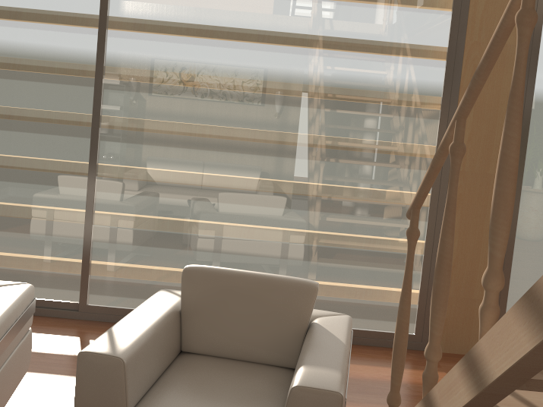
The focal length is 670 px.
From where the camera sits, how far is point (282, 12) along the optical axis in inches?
160

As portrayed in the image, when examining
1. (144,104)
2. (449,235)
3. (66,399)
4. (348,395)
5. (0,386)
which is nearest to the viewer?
(449,235)

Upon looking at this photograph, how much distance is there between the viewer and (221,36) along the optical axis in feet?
13.4

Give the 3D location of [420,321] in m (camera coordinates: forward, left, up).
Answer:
(4.35, -0.94, -0.75)

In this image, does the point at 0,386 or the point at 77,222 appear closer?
the point at 0,386

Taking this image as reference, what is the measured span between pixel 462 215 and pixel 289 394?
2.46m

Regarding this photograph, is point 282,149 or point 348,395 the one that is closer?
point 348,395

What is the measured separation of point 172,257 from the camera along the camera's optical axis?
4.25 meters

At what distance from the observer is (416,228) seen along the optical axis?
2528 millimetres

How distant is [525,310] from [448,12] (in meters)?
3.06

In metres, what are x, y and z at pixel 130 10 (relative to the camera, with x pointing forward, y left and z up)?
(4.04, 0.86, 1.18)

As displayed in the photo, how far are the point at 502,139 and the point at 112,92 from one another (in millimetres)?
2942

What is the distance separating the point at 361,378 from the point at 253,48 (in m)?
2.04

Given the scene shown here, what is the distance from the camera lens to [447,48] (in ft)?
13.5

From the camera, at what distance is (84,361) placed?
2.23 m

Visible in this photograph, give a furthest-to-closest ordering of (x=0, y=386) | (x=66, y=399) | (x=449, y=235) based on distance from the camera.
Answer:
(x=66, y=399) > (x=0, y=386) > (x=449, y=235)

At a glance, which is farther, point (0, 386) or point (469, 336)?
point (469, 336)

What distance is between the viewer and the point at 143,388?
7.77 feet

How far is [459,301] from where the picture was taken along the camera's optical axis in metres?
4.34

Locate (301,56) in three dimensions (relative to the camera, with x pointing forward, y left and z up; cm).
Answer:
(410, -19, 90)

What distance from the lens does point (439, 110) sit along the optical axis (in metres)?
4.17

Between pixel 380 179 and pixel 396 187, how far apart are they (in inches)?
4.4

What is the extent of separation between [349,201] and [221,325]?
1.68 m
